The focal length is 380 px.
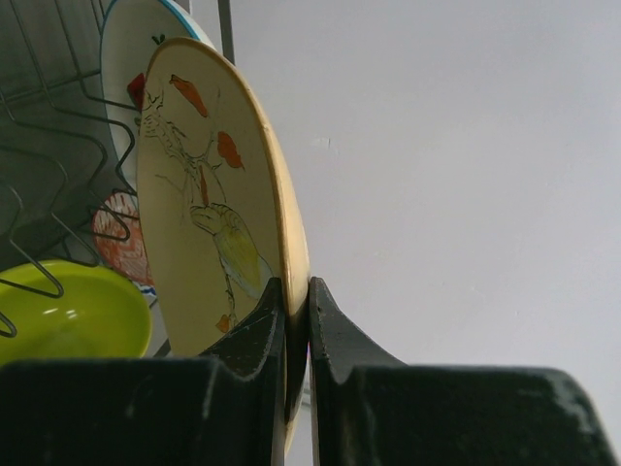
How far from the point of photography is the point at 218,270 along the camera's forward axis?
0.674 feet

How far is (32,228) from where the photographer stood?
0.295 meters

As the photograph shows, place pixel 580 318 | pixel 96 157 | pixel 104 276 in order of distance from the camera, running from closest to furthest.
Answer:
pixel 104 276 → pixel 96 157 → pixel 580 318

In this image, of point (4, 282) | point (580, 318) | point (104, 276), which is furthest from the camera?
point (580, 318)

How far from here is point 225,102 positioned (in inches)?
6.01

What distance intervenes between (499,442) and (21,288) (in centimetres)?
31.2

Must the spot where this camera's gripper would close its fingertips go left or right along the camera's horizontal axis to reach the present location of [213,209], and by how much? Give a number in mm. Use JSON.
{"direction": "left", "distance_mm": 45}

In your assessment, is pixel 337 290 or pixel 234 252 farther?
pixel 337 290

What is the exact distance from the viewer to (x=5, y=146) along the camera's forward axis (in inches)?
10.28

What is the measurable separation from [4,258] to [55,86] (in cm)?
13.4

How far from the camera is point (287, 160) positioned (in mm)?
473

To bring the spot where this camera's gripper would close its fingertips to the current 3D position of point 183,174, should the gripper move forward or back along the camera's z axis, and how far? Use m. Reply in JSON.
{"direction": "forward", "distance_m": 0.059}

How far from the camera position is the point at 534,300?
18.12 inches

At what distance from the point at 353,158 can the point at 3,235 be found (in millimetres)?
336

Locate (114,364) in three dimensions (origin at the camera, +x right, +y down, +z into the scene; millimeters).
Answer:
(-18, 12, 34)

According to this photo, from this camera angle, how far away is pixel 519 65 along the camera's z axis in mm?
354

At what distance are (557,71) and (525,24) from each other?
0.172 ft

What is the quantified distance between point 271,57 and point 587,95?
317mm

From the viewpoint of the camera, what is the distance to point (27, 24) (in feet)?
0.846

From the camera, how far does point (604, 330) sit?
0.451m

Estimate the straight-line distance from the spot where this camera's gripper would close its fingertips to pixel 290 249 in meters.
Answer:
0.034

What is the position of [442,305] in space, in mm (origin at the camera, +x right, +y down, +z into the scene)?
(175, 91, 501)

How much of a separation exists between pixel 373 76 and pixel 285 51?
3.92 inches

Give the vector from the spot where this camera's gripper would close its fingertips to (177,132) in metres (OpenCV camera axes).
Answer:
(-0.066, -0.074, 0.048)

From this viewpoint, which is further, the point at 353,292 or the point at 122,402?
the point at 353,292

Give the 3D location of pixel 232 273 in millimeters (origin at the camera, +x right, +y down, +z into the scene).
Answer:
(-40, 19, 195)

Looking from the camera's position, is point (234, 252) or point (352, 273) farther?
point (352, 273)
